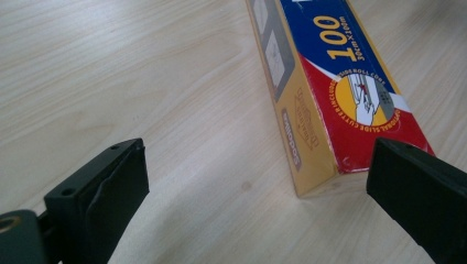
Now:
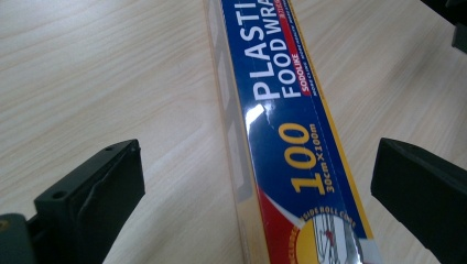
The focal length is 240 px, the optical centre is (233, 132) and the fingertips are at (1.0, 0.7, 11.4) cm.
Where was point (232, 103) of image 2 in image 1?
[271, 17]
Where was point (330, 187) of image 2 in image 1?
[361, 57]
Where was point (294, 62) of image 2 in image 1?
out of view
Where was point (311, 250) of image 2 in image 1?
[348, 95]
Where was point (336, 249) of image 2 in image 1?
[369, 96]
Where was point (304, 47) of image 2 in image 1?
out of view
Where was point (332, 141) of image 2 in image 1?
[359, 28]
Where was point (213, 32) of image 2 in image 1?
out of view
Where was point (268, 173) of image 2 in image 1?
[306, 44]
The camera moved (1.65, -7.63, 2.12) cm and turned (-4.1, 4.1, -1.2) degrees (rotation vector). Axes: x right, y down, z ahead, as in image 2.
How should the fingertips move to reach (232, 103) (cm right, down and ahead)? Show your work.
In image 1: (271, 17)
Lens distortion: small
With the camera's turn undone = (271, 17) rotated by (4.1, -4.1, 1.2) degrees = (257, -3)
Shift in y = -3 - 103 = -106 px
Pixels from centre = -3 - 132 = -135 px
Depth = (focal length * move down - pixels from centre * move ahead) / shift = (240 * (-7.63) - (-135) * 2.12) / (-106) = (-1831.2 - (-286.2)) / (-106) = -1545 / (-106) = 14.6 cm
Right of the camera = (x - centre x) * depth / focal length = (232 - 233) * 14.6 / 240 = -0.1 cm
Down from the camera = (y - centre y) * depth / focal length = (103 - 132) * 14.6 / 240 = -1.8 cm
Offset = (right, down, depth) - fingertips = (-0.1, -1.8, 14.6) - (1.0, 0.7, 11.4) = (-1.1, -2.5, 3.2) cm
If I closed now, would that point be between the fingertips? no
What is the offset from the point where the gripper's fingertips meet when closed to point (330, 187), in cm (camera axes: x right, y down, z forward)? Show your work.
In image 1: (361, 57)
Lens distortion: small
With the camera's turn undone = (361, 57) rotated by (4.1, -4.1, 1.2) degrees = (344, 43)
Shift in y = 43 - 187 = -144 px
Pixels from centre = 43 - 132 = -89 px
Depth = (focal length * move down - pixels from centre * move ahead) / shift = (240 * (-7.63) - (-89) * 2.12) / (-144) = (-1831.2 - (-188.68)) / (-144) = -1642.52 / (-144) = 11.4 cm
Right of the camera = (x - centre x) * depth / focal length = (330 - 233) * 11.4 / 240 = 4.6 cm
Down from the camera = (y - centre y) * depth / focal length = (187 - 132) * 11.4 / 240 = 2.6 cm
Offset = (right, down, depth) - fingertips = (4.6, 2.6, 11.4) - (1.0, 0.7, 11.4) = (3.6, 1.9, 0.0) cm
If I closed now, would that point be between the fingertips? no
